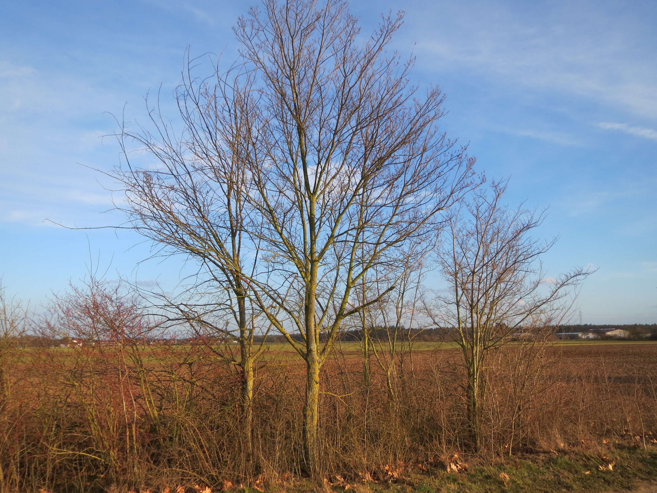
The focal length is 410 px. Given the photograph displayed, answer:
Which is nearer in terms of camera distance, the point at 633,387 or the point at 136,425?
the point at 136,425

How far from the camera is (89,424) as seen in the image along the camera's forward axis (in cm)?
603

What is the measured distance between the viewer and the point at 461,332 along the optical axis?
9367mm

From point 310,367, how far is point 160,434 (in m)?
2.61

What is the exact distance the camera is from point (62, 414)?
20.1ft

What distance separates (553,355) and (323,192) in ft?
25.8

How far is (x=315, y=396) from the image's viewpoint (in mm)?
6242

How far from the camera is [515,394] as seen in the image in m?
8.96

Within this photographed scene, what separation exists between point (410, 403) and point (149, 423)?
5157 millimetres

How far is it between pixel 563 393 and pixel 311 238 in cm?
798

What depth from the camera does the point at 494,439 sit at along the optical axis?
848cm

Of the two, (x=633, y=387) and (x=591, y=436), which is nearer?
(x=591, y=436)

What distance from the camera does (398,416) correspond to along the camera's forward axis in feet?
26.1

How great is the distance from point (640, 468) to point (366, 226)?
6.47m

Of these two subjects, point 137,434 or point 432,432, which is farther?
point 432,432

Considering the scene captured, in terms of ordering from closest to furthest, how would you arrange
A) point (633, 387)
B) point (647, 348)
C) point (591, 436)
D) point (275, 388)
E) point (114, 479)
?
1. point (114, 479)
2. point (275, 388)
3. point (591, 436)
4. point (633, 387)
5. point (647, 348)

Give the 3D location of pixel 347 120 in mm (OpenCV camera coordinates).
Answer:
(304, -2045, 6688)

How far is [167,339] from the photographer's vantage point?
6.65 meters

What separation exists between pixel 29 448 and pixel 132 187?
13.2 ft

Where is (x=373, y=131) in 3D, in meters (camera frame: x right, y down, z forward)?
(0.74, -1.88, 6.73)

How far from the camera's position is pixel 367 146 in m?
6.72

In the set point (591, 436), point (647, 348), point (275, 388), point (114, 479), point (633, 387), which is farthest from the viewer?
point (647, 348)

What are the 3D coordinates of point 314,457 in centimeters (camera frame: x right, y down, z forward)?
(-22, 321, 627)
